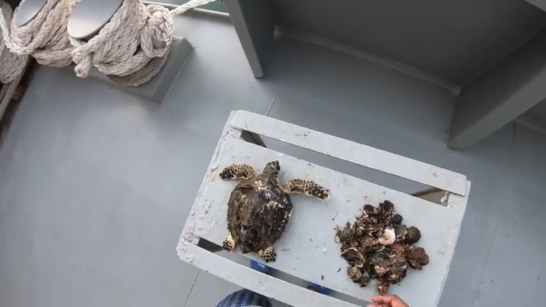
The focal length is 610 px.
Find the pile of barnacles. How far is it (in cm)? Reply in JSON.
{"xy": [380, 247], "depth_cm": 137.0}
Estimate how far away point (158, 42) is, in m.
1.84
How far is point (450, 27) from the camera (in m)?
1.60
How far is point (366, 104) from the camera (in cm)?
190.6
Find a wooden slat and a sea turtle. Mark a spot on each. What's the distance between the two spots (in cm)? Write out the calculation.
Wooden slat: pixel (350, 151), depth ≈ 141.6 cm
Sea turtle: pixel (262, 207), depth ≈ 138.1 cm
Difference in the image plane ≈ 24.2 cm
Depth difference = 141.6 - 138.1 = 3.5 cm
Distance = sqrt(difference in the image plane^2 + depth difference^2) = sqrt(24.2^2 + 3.5^2) = 24.5 cm
